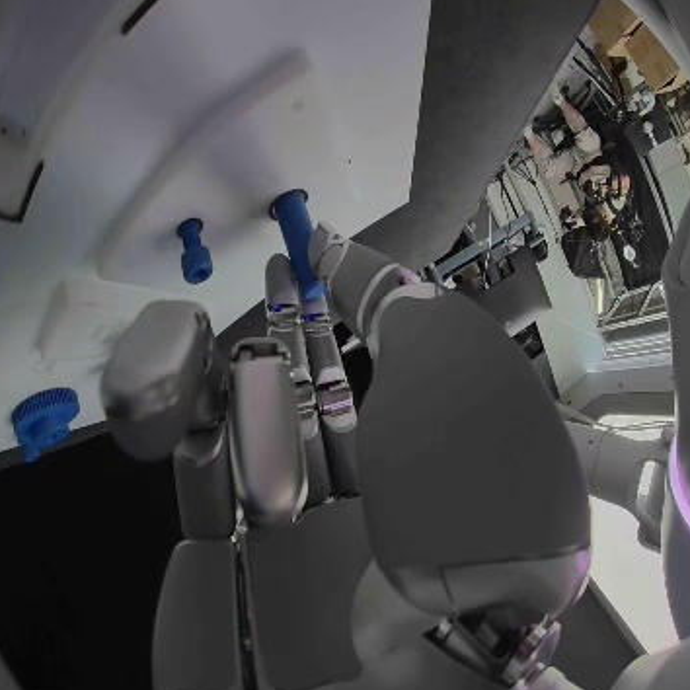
When you look at this photo, can you tell me which of the two, the blue peg at (291, 227) or pixel (558, 141), is positioned farther away from the camera that took it?
=> Pixel (558, 141).
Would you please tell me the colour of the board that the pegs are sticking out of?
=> The board is white.
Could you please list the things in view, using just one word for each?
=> Hand, pegs, gear, board, boxes, person
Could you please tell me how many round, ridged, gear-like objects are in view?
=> There is one round, ridged, gear-like object in view.
How far do you reckon the blue peg at (291, 227) is from pixel (533, 308)?
=> 59.6 inches.
